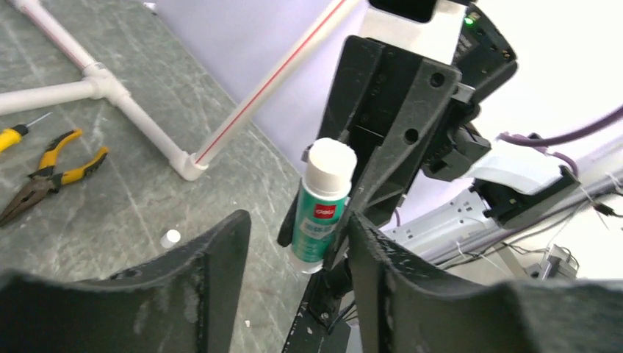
1. camera to pixel [119, 143] distance pls
(A) 0.49 meters
(B) 0.28 meters
A
2. Using depth, how far is pixel [215, 161] from pixel [305, 247]?
(A) 0.52 meters
(B) 0.35 meters
(C) 0.78 meters
A
3. Find the distance between pixel [141, 24] and the camera.
(A) 1.49 meters
(B) 0.70 meters
B
4. Is pixel [206, 227] less than 1.1 meters away from where the picture was taken?
(A) No
(B) Yes
B
